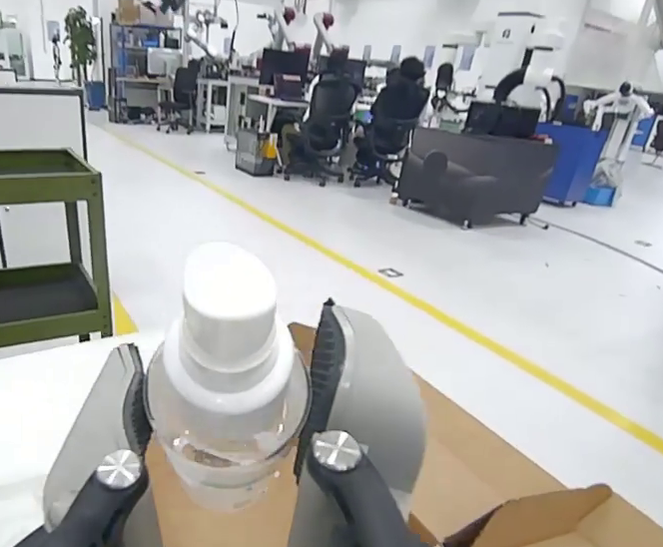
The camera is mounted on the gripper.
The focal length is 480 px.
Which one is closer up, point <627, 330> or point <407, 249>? point <627, 330>
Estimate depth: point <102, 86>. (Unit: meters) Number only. 5.96
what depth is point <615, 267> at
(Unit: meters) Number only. 3.38
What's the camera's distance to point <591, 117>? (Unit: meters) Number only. 4.79
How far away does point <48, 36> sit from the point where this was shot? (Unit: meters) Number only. 5.46
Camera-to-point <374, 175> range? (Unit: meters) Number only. 4.98
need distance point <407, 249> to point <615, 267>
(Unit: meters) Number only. 1.37
